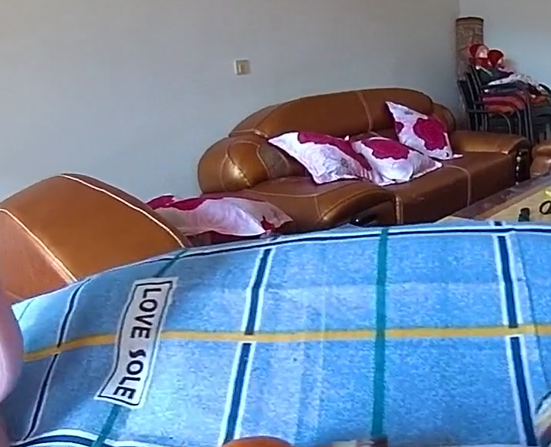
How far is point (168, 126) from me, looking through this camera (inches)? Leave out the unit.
95.5
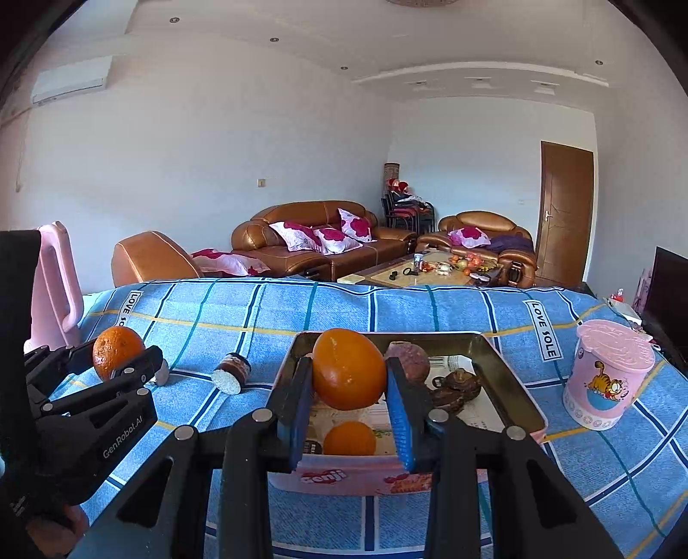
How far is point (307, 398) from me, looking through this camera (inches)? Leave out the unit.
3.7
